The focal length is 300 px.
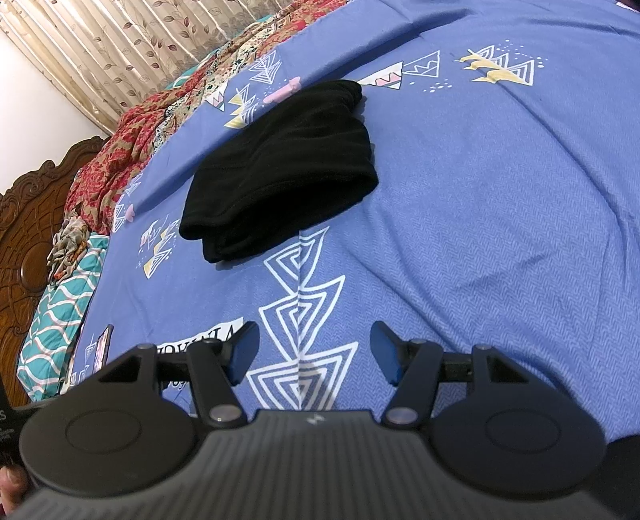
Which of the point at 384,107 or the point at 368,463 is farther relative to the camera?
the point at 384,107

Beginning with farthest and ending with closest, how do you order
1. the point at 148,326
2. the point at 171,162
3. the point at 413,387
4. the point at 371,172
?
the point at 171,162 → the point at 148,326 → the point at 371,172 → the point at 413,387

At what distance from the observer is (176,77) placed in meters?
0.971

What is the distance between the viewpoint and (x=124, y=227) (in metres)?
0.595

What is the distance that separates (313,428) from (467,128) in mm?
228

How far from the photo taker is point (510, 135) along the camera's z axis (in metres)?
0.171

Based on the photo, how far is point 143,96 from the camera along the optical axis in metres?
1.011

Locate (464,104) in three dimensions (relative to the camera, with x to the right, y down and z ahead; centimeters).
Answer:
(12.5, -13.6, 20.8)

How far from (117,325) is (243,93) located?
0.411m

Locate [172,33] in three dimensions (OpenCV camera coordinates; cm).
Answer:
(-56.6, -89.7, 81.0)

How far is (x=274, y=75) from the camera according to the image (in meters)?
0.385

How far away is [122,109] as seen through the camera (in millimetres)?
1038

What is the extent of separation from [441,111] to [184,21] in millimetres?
1152

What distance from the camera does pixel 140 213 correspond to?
553 millimetres

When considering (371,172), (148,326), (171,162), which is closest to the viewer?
(371,172)

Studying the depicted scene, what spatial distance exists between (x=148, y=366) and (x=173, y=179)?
0.499m

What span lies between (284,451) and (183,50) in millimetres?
1320

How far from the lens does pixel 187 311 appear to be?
28.1cm

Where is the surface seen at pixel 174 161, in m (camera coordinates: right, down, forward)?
(-0.264, -0.189, 0.488)

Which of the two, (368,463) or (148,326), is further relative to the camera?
(148,326)

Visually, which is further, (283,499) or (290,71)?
(290,71)

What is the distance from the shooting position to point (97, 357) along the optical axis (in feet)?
1.198

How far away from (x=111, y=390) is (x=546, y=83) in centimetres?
31.7
